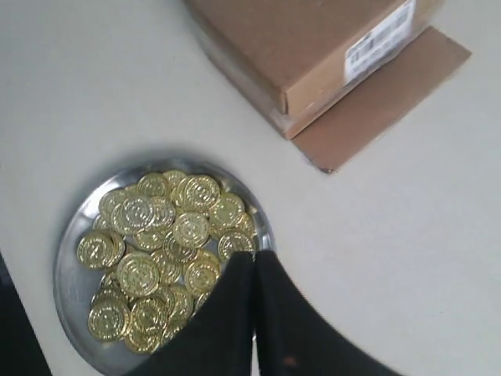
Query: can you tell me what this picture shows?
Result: a round metal dish full of gold coins sits on a pale surface near a brown cardboard box with an open flap, with a dark gripper shape at the bottom.
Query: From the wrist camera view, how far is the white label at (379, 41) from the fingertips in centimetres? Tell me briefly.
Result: Something like 26.4 centimeters.
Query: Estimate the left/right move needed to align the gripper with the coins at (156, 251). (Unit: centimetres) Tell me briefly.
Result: Around 8.6 centimeters left.
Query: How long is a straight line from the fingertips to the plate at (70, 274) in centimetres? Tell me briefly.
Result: I estimate 30.1 centimeters.
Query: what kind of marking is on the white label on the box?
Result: dark barcode-like lines
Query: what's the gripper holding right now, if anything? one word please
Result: nothing
